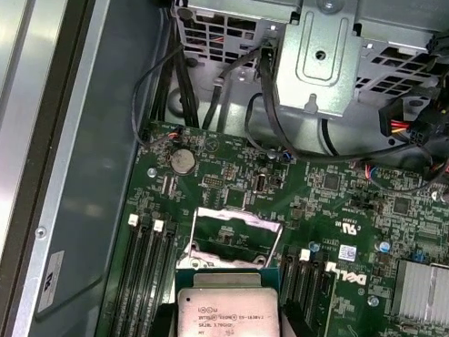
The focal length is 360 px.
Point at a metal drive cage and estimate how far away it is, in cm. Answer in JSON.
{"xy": [330, 40], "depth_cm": 22.2}
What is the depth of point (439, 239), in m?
0.285
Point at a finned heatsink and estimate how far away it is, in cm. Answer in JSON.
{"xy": [430, 289], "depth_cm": 27.4}
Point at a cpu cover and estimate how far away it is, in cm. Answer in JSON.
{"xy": [198, 238], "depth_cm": 29.4}
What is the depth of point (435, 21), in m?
0.221
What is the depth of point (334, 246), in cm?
28.9
